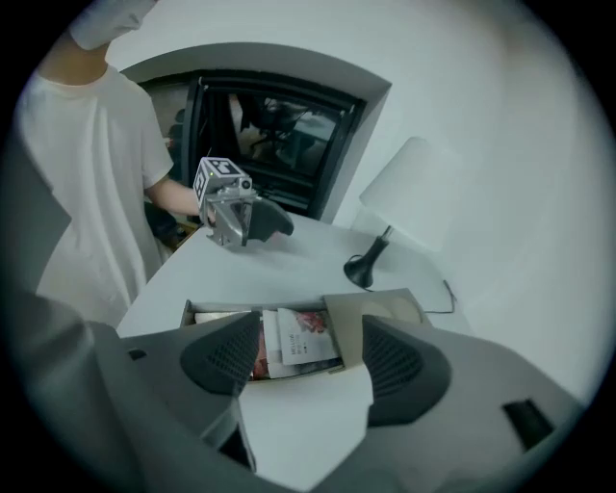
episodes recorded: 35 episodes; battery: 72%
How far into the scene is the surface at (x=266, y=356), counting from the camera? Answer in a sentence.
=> I'd say 16.9 cm.
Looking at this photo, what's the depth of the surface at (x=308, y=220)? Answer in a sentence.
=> The surface at (x=308, y=220) sits about 59.8 cm away.
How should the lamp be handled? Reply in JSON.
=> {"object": "lamp", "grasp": "hold the dark stem or base", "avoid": "squeezing the white shade or pulling the cord", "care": "keep it upright and move it slowly"}
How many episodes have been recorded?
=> 35 episodes
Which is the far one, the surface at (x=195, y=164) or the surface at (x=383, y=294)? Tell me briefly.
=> The surface at (x=195, y=164), I'd say.
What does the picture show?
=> A wrist or hand-held gripper camera looks over a white table with an open box of packets and a lamp, while a person in a white T-shirt stands at the left with another gripper device.
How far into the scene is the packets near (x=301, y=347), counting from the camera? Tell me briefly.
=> Around 18.2 cm.
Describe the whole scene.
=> A white table stands against pale walls, with an open box holding packets near the camera's gripper jaws and a white-shaded lamp to the right. A person in a white T-shirt and face mask stands on the left, near a second gripper device with a marker cube on it. Behind them is a dark-framed window or glass panel set in a recess.
